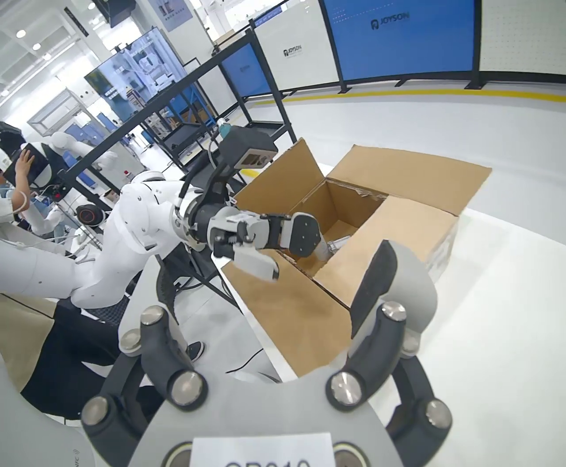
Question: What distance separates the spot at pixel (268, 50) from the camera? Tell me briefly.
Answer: That's 299.1 cm.

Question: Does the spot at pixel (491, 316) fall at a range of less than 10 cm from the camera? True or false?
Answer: false

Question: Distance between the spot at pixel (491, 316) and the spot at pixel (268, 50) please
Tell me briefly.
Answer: approx 390.5 cm

